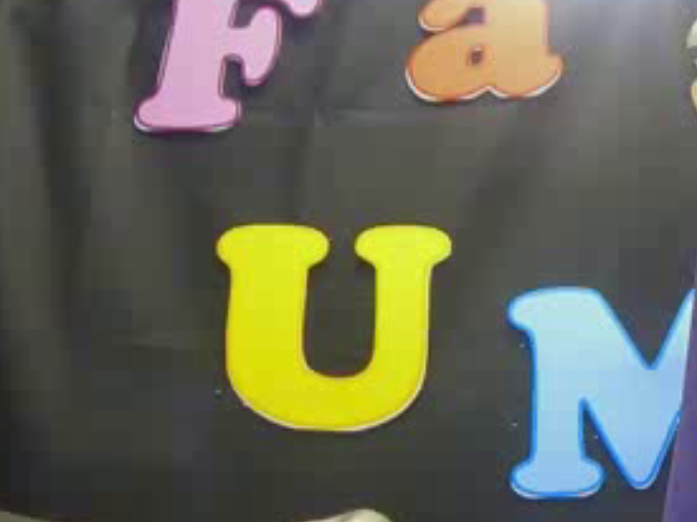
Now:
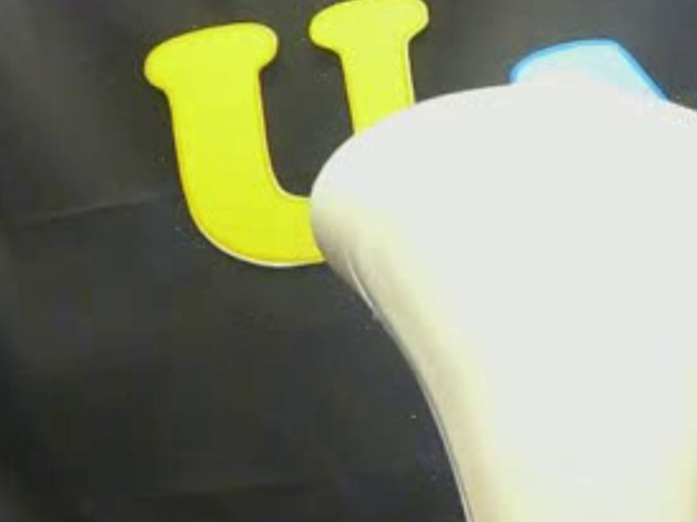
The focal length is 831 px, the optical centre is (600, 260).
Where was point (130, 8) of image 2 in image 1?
[216, 194]
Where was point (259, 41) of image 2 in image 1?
[313, 243]
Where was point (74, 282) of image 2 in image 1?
[114, 399]
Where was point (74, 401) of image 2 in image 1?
[83, 498]
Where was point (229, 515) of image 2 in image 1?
out of view
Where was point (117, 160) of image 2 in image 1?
[177, 312]
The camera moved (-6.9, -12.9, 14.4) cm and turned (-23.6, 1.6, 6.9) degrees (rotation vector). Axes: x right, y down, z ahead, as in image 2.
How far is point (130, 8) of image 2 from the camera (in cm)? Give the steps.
Same point in image 1: (216, 194)
Lens distortion: too large to triangulate
Depth by eye ~ 72.8 cm
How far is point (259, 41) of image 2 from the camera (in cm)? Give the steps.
Same point in image 1: (313, 243)
Lens distortion: too large to triangulate
Depth by eye ~ 76.1 cm
